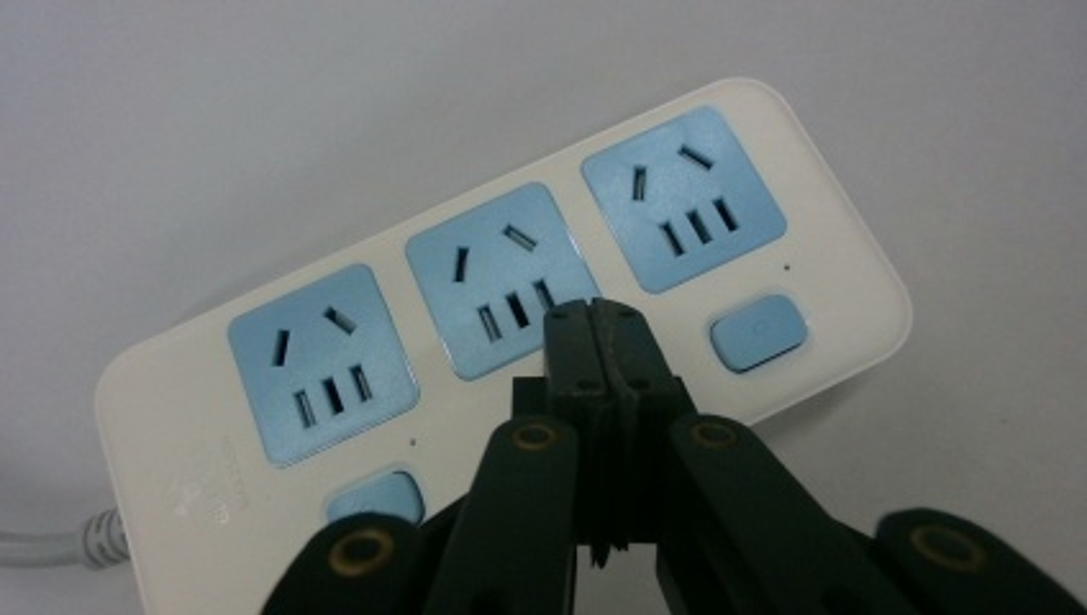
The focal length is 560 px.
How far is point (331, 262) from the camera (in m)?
0.124
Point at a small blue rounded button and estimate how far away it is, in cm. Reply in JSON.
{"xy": [760, 331], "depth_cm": 11.4}
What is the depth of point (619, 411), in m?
0.076
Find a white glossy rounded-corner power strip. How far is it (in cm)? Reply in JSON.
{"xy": [165, 411], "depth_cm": 11.8}
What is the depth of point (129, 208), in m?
0.164
